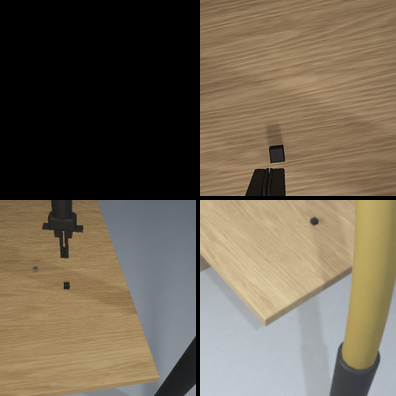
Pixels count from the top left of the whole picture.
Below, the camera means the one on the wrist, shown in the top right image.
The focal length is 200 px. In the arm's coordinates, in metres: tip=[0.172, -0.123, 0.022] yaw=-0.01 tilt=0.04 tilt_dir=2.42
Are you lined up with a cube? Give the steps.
Cube: at (276, 153)
Going straight down, the gripper lands at: (276, 144)
Offset right in the picture ≈ 0.001 m
Offset up in the picture ≈ -0.008 m
Picture right, in the arm's axes = (cos(yaw), sin(yaw)) = (cos(-0.01), sin(-0.01)) = (1.000, -0.010)
Picture up, in the arm's axes = (-sin(yaw), cos(yaw)) = (0.010, 1.000)
Move = offset right × picture right + offset up × picture up = 0.001 × (1.000, -0.010) + (-0.008) × (0.010, 1.000) = (0.001, -0.008) m
Target = tip + move = (0.172, -0.123) + (0.001, -0.008) = (0.173, -0.131) m
Length of the move = √(0.001² + (-0.008)²) = 0.008 m
Lined up (within 0.02 m)? 0.008 < 0.02, so yes
